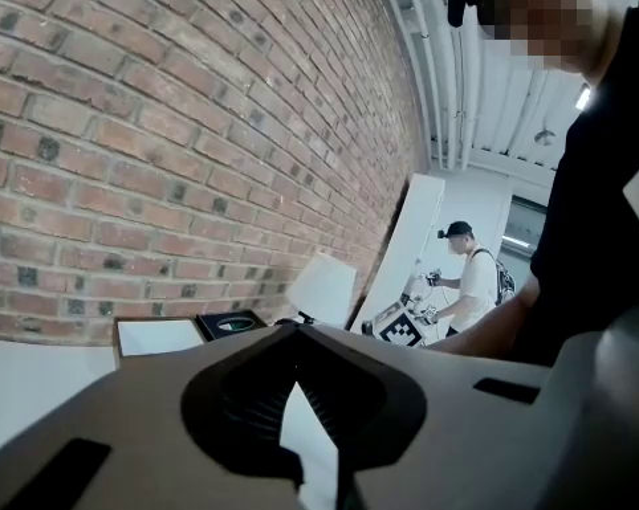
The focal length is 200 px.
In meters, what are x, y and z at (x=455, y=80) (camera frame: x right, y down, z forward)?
(1.051, -1.210, 1.000)

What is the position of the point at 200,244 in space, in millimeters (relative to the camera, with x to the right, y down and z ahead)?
(-288, -19, 438)

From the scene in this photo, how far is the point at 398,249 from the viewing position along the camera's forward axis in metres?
1.598

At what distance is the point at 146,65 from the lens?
0.175 meters

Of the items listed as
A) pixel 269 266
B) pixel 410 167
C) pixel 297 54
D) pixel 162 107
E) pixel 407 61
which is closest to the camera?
pixel 162 107

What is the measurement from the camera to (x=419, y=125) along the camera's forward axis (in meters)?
1.569

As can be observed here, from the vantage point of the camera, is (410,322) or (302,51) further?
(302,51)

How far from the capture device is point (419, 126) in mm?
1567

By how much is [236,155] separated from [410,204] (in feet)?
4.978

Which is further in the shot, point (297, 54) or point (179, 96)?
point (297, 54)

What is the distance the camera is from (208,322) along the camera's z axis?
49.4 centimetres

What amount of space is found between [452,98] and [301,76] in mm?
1530

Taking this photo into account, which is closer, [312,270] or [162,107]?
[162,107]

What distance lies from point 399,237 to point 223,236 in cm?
143.8

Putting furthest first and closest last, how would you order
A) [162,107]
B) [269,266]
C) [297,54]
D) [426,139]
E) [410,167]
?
1. [426,139]
2. [410,167]
3. [269,266]
4. [297,54]
5. [162,107]

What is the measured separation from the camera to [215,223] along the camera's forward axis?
447 mm

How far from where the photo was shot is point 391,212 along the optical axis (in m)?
1.621

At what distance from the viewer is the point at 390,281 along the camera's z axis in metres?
1.605

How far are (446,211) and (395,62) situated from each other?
1989 mm

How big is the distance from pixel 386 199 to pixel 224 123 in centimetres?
126.3

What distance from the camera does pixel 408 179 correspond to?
1761 millimetres

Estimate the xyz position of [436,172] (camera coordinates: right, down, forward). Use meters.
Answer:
(1.633, -1.063, 2.428)

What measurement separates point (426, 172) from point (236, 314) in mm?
2808
